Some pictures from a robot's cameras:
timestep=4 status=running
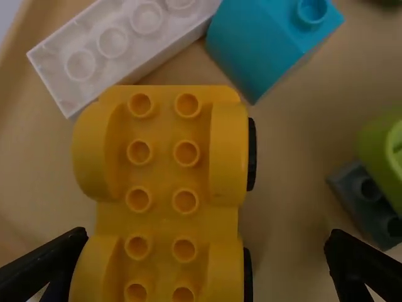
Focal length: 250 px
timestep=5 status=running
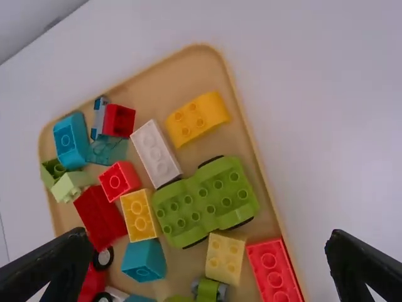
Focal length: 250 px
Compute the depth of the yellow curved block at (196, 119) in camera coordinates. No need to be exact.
22 cm
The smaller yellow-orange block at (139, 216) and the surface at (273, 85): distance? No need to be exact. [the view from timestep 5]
18 cm
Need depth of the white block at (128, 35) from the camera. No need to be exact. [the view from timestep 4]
10 cm
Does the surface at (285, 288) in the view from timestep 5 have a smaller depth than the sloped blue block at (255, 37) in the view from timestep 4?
Nope
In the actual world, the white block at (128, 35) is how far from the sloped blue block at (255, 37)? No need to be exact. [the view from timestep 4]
5 cm
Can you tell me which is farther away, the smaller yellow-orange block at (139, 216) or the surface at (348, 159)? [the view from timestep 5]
The smaller yellow-orange block at (139, 216)
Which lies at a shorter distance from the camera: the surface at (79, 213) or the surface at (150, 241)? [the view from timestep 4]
The surface at (150, 241)
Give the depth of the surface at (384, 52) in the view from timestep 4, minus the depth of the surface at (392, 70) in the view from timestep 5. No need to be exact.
-9 cm
